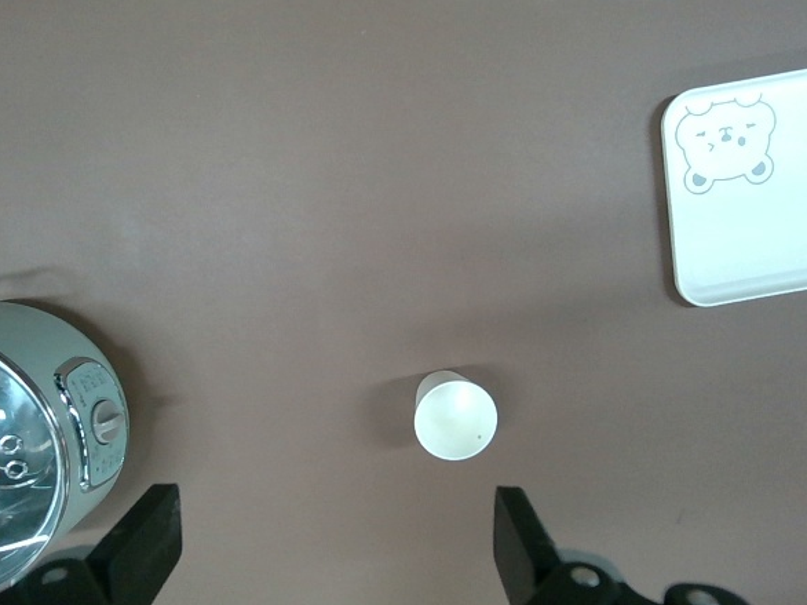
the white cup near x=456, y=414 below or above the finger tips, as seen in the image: above
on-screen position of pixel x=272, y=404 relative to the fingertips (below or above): above
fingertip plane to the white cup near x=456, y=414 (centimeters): 32.8
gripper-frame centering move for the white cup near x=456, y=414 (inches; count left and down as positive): [-3.5, 2.4]
